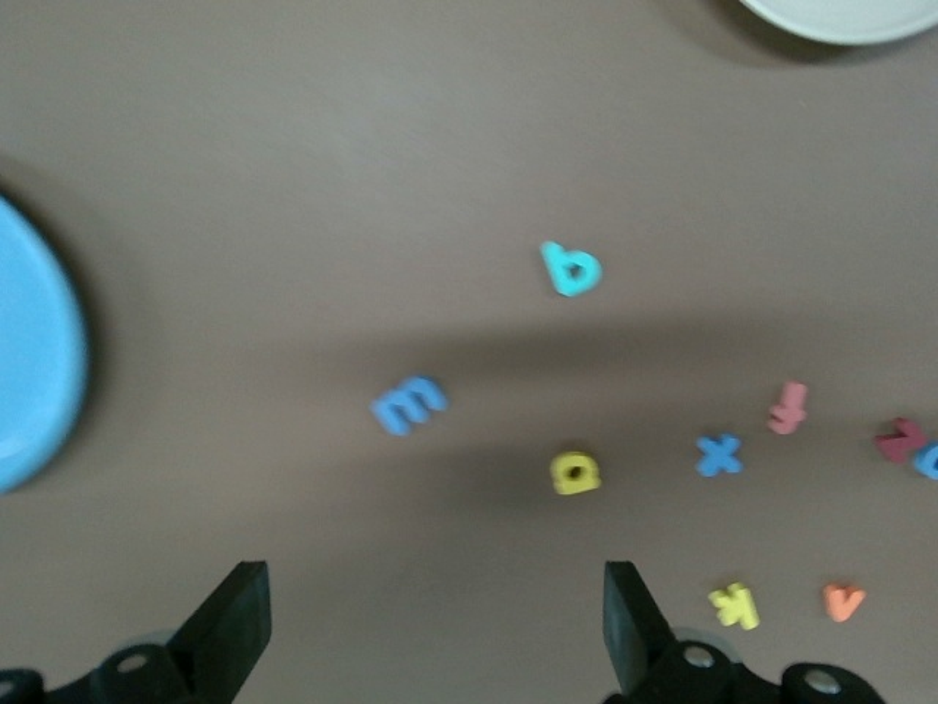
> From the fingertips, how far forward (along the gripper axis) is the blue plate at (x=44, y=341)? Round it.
15 centimeters.
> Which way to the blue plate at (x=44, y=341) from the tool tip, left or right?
Left.
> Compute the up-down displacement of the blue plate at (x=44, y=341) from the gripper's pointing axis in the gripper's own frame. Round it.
Up: 6 centimeters.
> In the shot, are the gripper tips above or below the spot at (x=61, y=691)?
Above.
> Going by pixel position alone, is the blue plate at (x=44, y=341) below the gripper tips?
No.
